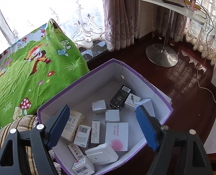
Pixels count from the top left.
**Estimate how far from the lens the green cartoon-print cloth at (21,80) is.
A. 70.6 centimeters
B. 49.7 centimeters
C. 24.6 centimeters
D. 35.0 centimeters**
D

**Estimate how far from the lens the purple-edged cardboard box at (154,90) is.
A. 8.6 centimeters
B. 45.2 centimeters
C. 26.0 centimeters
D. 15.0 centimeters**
C

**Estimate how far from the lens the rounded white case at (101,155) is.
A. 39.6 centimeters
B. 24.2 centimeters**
B

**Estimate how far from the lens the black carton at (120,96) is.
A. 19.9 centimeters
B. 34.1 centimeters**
B

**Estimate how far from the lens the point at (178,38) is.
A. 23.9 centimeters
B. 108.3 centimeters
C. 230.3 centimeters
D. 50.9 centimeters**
B

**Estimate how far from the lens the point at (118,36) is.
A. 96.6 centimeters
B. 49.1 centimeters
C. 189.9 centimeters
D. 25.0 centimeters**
A

